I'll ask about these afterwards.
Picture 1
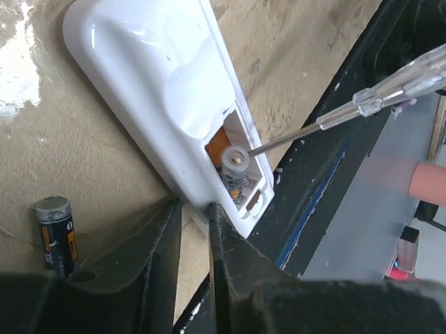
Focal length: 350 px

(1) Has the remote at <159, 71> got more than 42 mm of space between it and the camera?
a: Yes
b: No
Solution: a
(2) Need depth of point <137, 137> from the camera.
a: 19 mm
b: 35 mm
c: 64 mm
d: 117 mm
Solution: d
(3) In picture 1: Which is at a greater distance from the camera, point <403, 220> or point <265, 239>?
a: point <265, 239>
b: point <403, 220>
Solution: b
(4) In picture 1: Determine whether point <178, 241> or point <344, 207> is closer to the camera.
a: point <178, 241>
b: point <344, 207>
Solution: a
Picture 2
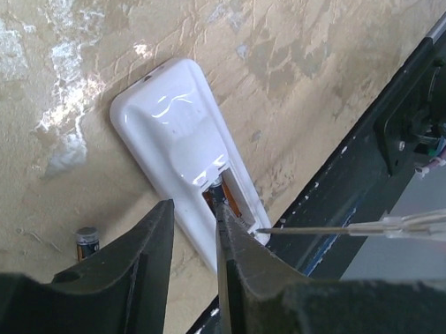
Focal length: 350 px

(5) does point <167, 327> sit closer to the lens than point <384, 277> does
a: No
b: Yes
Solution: b
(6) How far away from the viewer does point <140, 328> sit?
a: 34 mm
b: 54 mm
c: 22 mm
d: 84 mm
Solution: d
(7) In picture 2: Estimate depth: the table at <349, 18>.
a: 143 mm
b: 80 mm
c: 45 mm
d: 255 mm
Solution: d
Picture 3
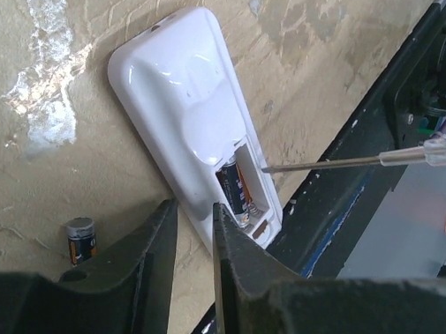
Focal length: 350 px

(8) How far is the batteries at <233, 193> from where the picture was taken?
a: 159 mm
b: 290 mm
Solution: a
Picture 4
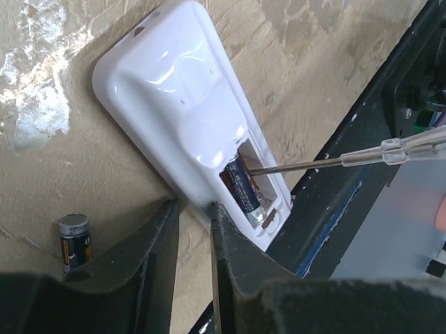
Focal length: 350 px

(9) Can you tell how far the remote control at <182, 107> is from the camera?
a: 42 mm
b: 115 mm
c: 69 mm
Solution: b
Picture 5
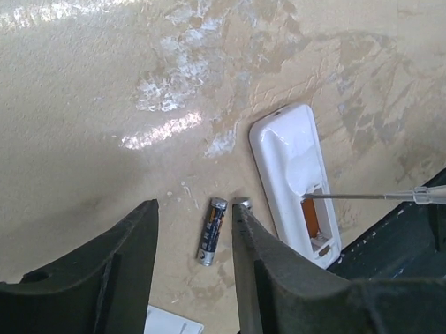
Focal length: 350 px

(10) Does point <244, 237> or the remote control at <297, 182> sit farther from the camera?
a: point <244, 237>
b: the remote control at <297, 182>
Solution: b
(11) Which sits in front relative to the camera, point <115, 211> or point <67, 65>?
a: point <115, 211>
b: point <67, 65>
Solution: b
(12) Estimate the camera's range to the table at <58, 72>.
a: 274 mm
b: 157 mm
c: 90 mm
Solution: b
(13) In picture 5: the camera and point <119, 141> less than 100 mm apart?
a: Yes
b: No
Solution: b
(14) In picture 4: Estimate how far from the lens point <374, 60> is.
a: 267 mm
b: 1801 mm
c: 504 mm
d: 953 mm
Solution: a
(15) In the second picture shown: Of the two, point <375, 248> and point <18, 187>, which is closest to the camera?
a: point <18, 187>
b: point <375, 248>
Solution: a
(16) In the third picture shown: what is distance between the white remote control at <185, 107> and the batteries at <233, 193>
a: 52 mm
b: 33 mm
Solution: a
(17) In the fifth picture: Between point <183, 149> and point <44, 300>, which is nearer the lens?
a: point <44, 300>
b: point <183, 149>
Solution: a
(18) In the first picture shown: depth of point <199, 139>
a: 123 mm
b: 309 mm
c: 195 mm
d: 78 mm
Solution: a
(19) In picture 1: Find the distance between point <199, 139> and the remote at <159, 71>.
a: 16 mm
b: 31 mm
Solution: b
